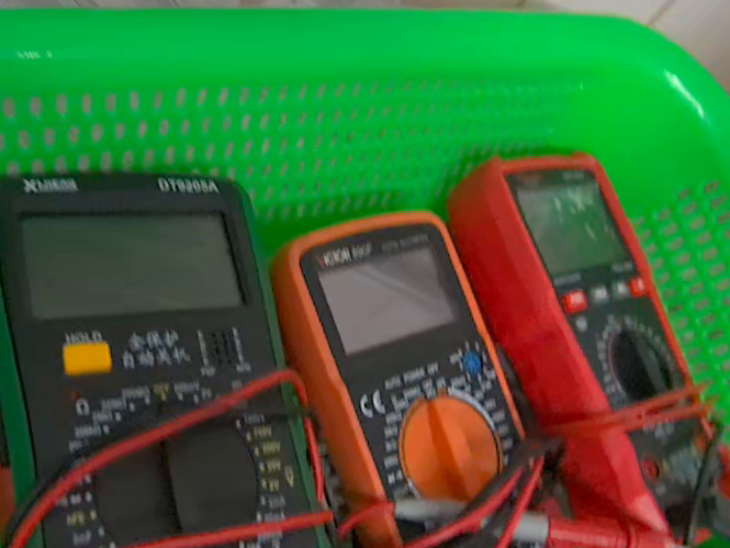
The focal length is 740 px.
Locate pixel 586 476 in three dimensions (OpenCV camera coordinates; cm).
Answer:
(8.7, 7.5, 28.5)

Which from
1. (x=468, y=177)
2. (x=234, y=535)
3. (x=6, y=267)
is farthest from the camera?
(x=468, y=177)

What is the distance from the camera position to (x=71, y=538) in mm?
178

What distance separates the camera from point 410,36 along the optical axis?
10.66 inches

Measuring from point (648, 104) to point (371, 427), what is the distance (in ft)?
0.61

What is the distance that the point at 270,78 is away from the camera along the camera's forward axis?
245 millimetres

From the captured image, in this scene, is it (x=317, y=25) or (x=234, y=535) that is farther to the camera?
(x=317, y=25)

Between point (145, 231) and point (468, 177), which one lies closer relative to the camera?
point (145, 231)

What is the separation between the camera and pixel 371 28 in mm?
263

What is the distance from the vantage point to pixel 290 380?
8.46 inches

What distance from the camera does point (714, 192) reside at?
33.3 cm

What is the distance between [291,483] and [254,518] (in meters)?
0.02

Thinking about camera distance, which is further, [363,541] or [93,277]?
[363,541]

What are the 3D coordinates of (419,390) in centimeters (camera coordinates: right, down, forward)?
(2.0, 4.2, 27.5)

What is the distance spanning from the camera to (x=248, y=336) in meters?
0.23

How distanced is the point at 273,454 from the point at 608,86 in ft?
0.71

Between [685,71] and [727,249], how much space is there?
74mm

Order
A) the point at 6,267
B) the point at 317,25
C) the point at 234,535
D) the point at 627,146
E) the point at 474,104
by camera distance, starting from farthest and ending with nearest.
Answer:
the point at 627,146 > the point at 474,104 > the point at 317,25 > the point at 6,267 > the point at 234,535

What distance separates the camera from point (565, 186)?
331mm

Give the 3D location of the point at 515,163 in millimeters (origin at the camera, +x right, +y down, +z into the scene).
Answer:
(63, -42, 320)

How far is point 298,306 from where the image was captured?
271 millimetres

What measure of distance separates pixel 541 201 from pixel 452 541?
0.14m
